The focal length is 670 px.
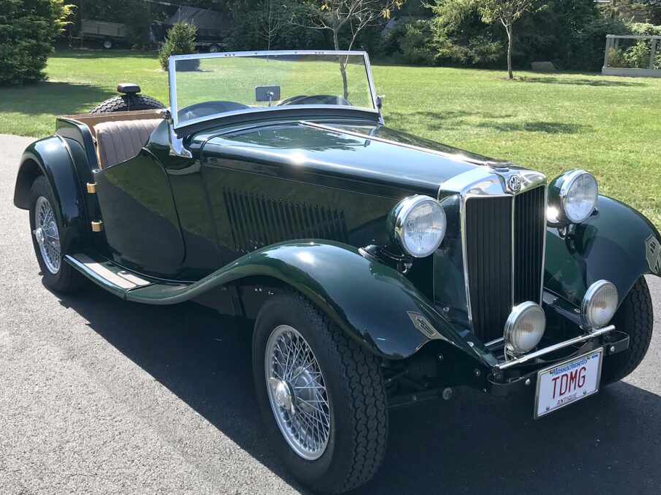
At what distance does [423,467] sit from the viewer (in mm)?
2798

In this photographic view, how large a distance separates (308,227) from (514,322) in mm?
1092

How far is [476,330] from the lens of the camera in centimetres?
279

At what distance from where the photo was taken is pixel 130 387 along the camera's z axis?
3.44m

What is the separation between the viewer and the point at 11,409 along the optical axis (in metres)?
3.23

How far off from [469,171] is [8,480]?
226cm

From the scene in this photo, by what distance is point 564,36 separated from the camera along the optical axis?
27.8m

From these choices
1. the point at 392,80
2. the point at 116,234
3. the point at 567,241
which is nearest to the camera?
the point at 567,241

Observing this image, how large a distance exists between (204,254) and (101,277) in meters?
0.68

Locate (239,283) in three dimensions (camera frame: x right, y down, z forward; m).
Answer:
(-0.42, 0.16, 3.05)

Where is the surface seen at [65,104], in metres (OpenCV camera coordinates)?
(-6.06, -3.29, 15.30)

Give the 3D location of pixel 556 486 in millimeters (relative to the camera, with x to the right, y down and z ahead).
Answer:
(907, 959, 2655)

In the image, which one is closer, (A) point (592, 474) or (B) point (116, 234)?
(A) point (592, 474)

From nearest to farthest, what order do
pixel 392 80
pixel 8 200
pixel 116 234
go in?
pixel 116 234 → pixel 8 200 → pixel 392 80

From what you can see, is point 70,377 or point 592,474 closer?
point 592,474

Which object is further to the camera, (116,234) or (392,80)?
(392,80)

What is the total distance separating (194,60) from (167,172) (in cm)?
65

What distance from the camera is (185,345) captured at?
3927mm

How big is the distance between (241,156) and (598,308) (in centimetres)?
181

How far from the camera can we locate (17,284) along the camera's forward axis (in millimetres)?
4833

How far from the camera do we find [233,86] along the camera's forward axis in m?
3.83

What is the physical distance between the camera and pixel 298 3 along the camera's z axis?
94.4ft

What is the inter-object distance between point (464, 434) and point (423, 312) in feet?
2.93
